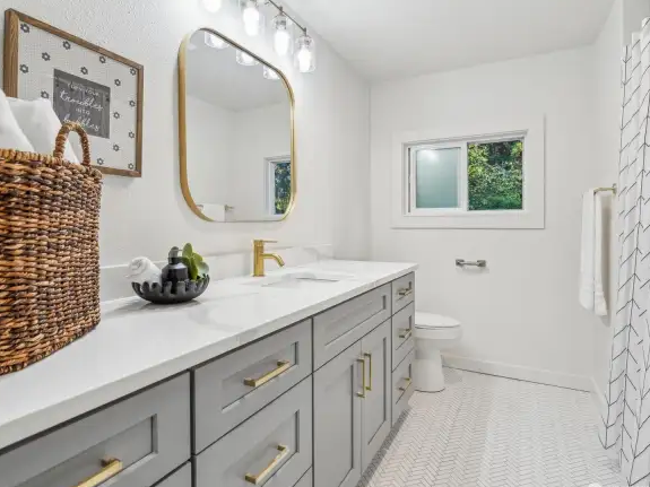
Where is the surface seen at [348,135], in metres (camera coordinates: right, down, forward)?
(0.17, -0.80, 2.93)

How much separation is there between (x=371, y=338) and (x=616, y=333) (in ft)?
3.84

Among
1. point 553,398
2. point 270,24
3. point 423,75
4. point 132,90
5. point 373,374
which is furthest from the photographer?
point 423,75

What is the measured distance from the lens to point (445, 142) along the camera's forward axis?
3.16m

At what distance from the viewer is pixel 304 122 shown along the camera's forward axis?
2.34m

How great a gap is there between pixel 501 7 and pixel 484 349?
88.5 inches

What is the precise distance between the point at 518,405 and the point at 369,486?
1.28m

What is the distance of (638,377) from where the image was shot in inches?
63.6

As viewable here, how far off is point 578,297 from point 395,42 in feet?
6.81

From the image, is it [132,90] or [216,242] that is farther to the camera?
[216,242]

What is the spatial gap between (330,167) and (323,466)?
6.01ft

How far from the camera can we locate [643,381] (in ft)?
4.93

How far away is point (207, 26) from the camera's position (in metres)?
1.63

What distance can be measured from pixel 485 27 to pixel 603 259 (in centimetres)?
152

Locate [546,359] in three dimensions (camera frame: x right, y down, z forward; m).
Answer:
(1.54, 0.81, 2.83)

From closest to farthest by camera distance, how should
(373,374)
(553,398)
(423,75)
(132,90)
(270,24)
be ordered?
(132,90)
(373,374)
(270,24)
(553,398)
(423,75)

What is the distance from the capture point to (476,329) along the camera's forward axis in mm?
3039

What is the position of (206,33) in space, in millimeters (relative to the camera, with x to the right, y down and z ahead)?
(-489, -864, 1626)

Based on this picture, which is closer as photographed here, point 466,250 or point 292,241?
point 292,241

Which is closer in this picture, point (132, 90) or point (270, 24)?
point (132, 90)

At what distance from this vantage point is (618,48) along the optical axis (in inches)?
81.3

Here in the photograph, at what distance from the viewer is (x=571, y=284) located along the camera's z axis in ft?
8.98

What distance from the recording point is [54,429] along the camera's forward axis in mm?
507
